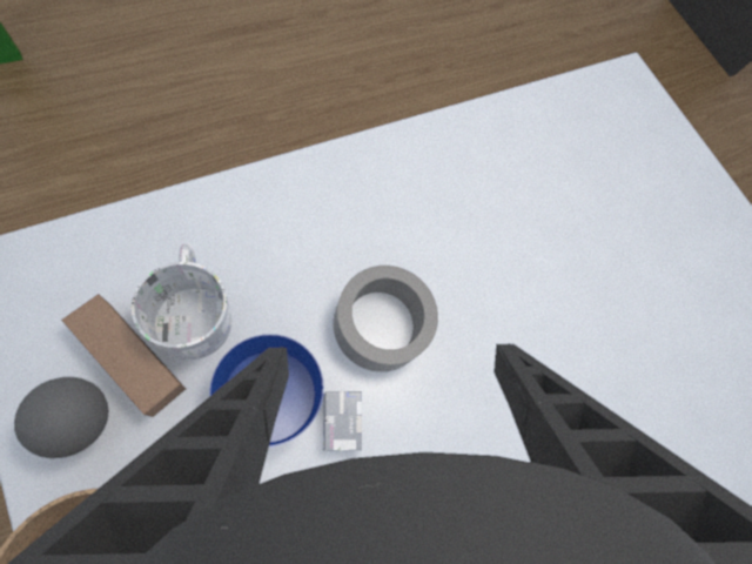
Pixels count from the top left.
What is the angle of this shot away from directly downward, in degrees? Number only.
23
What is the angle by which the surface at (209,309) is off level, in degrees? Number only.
0
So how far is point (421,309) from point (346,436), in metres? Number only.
0.15
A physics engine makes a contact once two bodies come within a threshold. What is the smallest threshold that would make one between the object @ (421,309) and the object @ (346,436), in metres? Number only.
0.03
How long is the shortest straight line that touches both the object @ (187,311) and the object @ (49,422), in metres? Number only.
0.06
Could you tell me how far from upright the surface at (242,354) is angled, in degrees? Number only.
6
